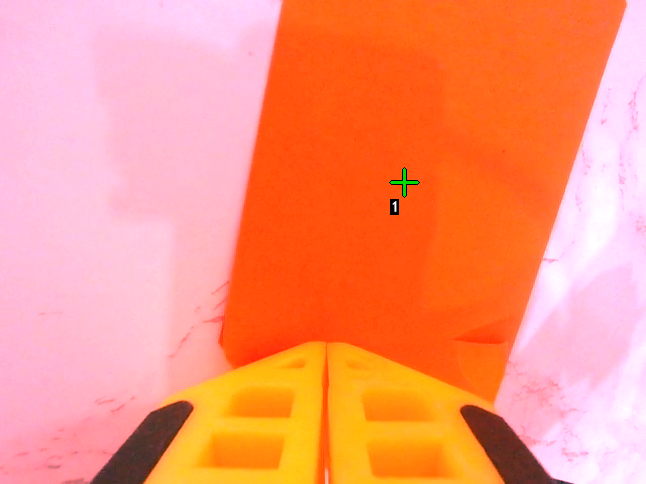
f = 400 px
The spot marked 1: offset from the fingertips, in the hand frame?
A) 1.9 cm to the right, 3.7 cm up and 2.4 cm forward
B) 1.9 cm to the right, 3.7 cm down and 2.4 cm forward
A
